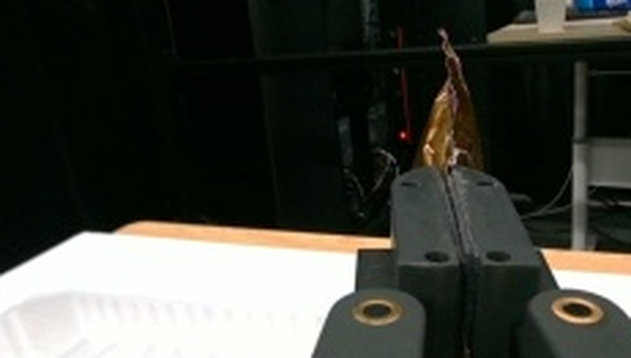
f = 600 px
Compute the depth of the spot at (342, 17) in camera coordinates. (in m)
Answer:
2.07
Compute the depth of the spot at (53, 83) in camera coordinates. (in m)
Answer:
1.46
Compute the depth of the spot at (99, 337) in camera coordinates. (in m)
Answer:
0.41
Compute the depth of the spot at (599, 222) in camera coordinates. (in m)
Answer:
1.93
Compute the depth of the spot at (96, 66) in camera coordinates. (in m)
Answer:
1.56
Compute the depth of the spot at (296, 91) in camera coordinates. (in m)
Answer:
1.66
